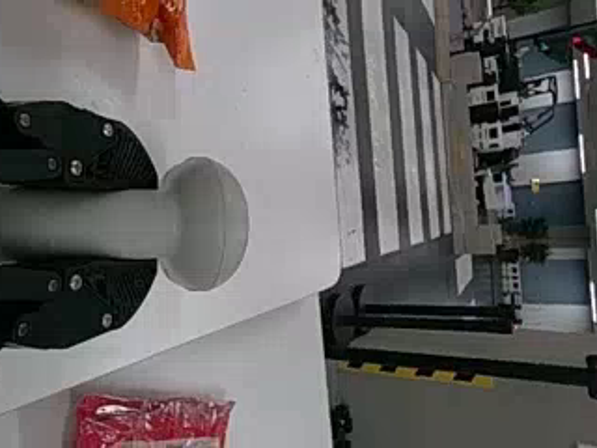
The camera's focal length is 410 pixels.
depth from camera for pixel (562,168)
(Unit: feet) A rough figure will do. Number only. Answer: 43
depth from camera for pixel (398,409)
(Unit: feet) A rough figure will do. Number only. Answer: 7
depth from camera for pixel (416,290)
(Unit: feet) A rough figure will do. Number only. Answer: 13
depth from camera for pixel (407,206)
(Unit: feet) A rough figure will do. Number only. Answer: 13
